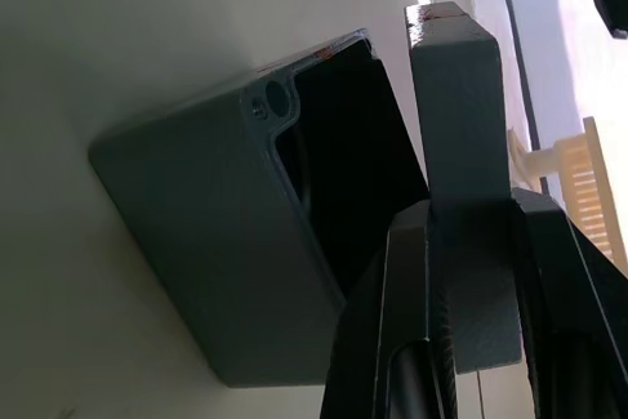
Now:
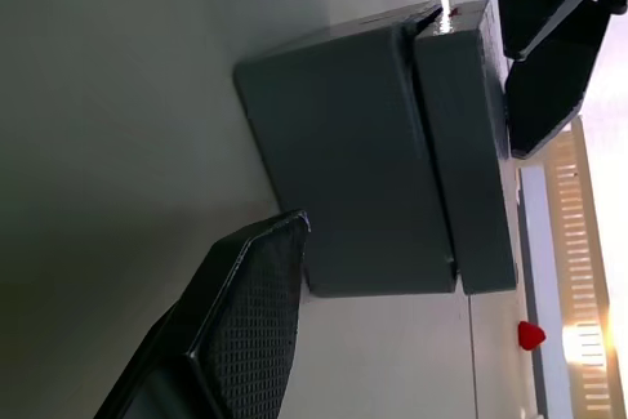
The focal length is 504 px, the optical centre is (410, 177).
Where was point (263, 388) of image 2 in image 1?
on the gripper
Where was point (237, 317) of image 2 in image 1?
on the gripper
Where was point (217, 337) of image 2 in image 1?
on the gripper
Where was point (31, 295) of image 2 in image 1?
out of view
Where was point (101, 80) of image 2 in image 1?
out of view
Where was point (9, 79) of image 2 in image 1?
out of view
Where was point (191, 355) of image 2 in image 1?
on the gripper
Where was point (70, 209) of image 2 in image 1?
out of view
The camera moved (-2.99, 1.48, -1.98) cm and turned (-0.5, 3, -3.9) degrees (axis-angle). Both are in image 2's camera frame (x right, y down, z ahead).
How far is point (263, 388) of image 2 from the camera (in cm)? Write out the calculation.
Same point in image 1: it moves with the camera, so can't triangulate
Estimated depth ≈ 7.5 cm
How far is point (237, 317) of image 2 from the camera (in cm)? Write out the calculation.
Same point in image 1: it moves with the camera, so can't triangulate
Estimated depth ≈ 6.9 cm
